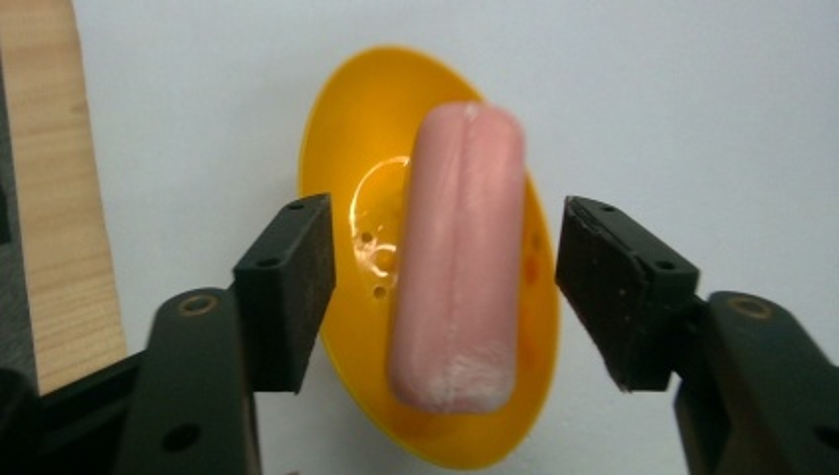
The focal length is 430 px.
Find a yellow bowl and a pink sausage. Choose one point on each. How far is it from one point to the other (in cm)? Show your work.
Yellow bowl: at (392, 84), depth ≈ 14.3 cm
Pink sausage: at (456, 319), depth ≈ 7.7 cm
Gap in the image plane ≈ 6.7 cm
Depth gap = 14.3 - 7.7 = 6.6 cm
Straight-line distance = √(gap in the image plane² + depth gap²) = √(6.7² + 6.6²) = 9.4 cm
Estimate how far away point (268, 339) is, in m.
0.07
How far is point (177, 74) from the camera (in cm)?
18.3
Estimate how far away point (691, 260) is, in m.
0.19
